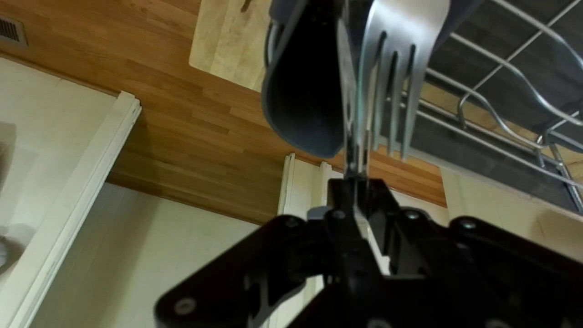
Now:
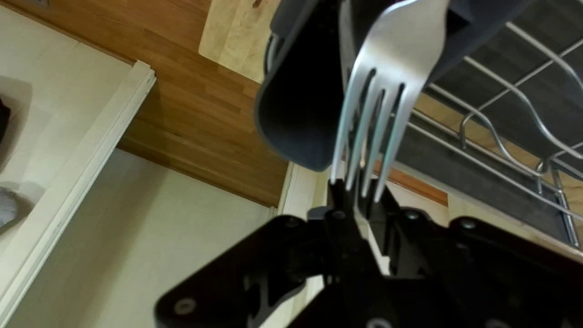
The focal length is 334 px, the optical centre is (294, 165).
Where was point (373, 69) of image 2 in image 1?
[384, 32]
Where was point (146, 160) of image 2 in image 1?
[137, 191]
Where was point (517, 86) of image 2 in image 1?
[509, 61]
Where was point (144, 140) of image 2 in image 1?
[134, 171]
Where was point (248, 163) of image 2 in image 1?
[241, 184]
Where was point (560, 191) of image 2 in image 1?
[561, 164]
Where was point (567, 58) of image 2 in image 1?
[554, 27]
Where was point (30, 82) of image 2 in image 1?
[14, 123]
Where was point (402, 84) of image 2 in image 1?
[413, 45]
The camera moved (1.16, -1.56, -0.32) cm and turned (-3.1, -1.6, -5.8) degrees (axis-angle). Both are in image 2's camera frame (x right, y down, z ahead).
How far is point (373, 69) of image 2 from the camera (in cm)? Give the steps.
Same point in image 1: (384, 32)
Lens distortion: small
Corrected for the turn = (384, 32) rotated by (3.1, 1.6, 5.8) degrees = (411, 20)
Parallax in y = 20 - 69 = -49 px
Pixels from centre = 20 - 165 = -145 px
Depth = (focal length · move down - pixels from centre · move ahead) / parallax = (334 · (-1.56) - (-145) · (-0.32)) / (-49) = (-521.04 - 46.4) / (-49) = -567.44 / (-49) = 11.6 cm
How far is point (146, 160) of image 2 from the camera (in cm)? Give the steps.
Same point in image 1: (137, 191)
Lens distortion: small
Corrected for the turn = (137, 191) rotated by (3.1, 1.6, 5.8) degrees = (148, 157)
Parallax in y = 157 - 160 = -3 px, too small to triangulate
Estimated depth ≈ 255.0 cm
